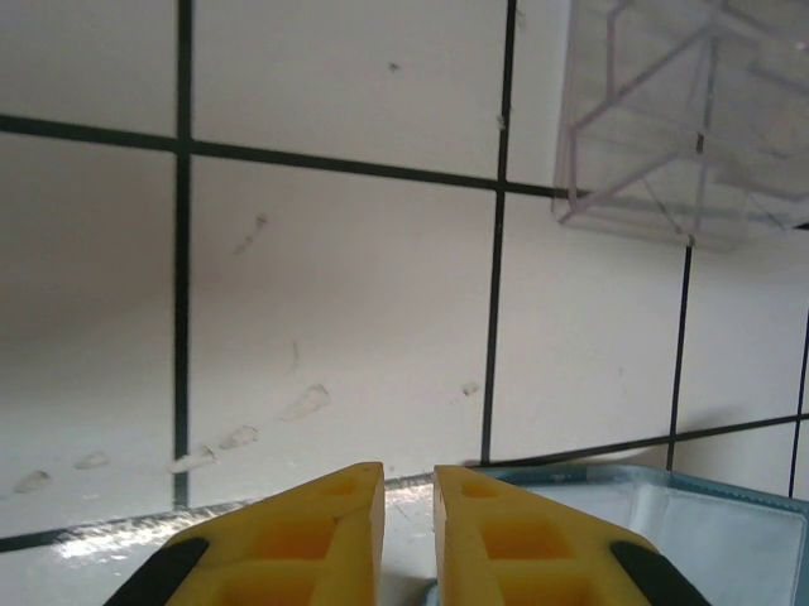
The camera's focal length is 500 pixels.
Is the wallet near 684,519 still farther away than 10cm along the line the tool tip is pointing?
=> No
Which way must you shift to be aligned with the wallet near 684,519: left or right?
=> Right
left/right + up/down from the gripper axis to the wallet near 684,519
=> Right: 11.3cm and down: 9.6cm
